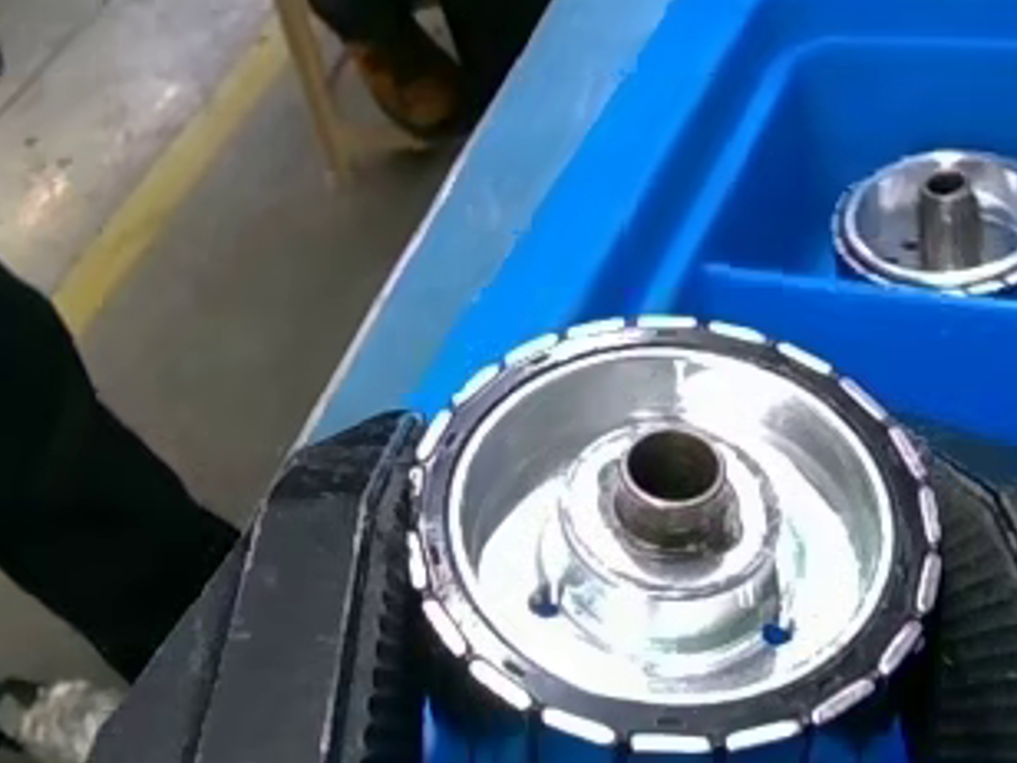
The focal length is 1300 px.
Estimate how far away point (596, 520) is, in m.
0.08
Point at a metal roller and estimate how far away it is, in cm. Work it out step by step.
Position in the image: (675, 536)
Edges: (424, 602), (932, 602)
Span in the image = 932 - 424 = 508 px
Actual span ≈ 3.1 cm
Distance = focal length · actual span / span in the image = 1300 · 3.1 / 508 = 7.9 cm
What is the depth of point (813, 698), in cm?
7.5
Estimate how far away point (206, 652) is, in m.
0.07
